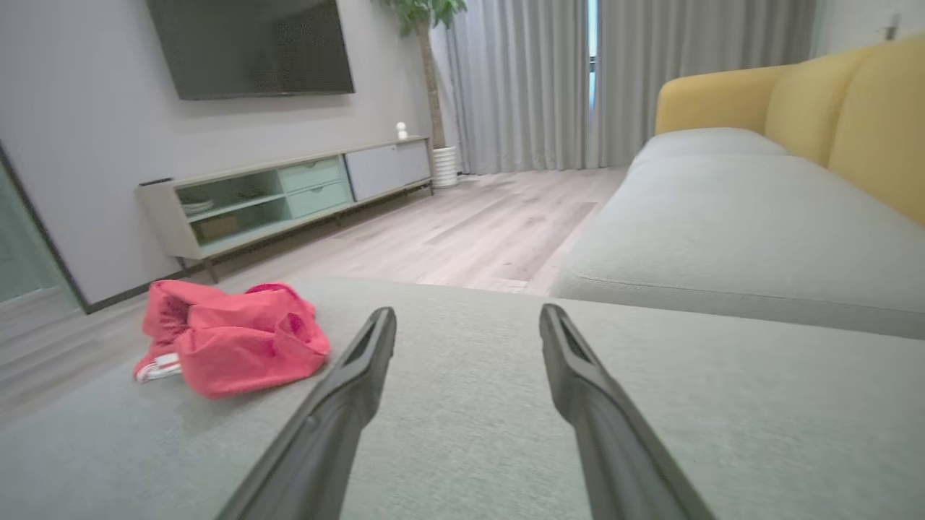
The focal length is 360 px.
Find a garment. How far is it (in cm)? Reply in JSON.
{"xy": [231, 339], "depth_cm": 30.4}
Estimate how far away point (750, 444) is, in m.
0.200
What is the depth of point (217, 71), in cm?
182.8
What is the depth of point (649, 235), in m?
0.589
